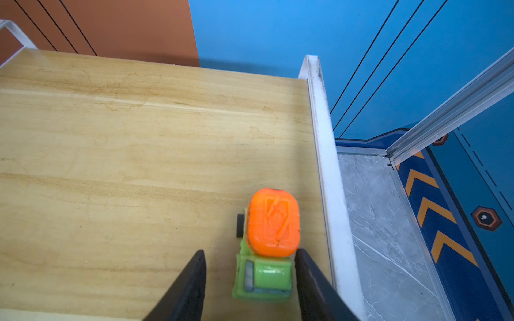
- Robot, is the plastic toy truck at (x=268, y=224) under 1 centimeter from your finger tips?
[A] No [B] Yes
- [A]
